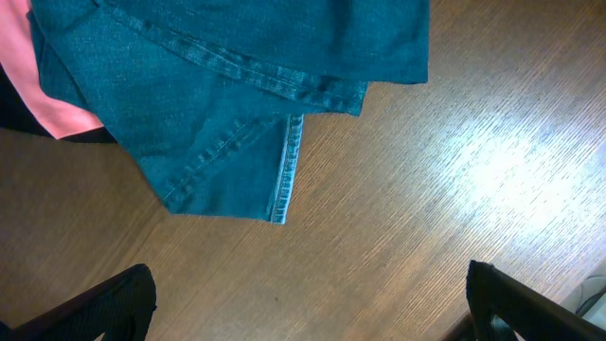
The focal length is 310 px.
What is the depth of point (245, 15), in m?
0.21
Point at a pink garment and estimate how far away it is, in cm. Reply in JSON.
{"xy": [62, 117], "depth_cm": 23.5}
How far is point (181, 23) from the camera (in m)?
0.20
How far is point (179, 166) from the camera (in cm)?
27.0
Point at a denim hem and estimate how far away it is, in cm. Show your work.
Location: (285, 184)
Edges: (277, 223), (297, 116)
Apparent span = √((297 − 277)² + (223 − 116)²) = 109 px
Actual span ≈ 10.2 cm
Depth = focal length × actual span ÷ apparent span = 310 × 10.2 ÷ 109 = 29.0 cm
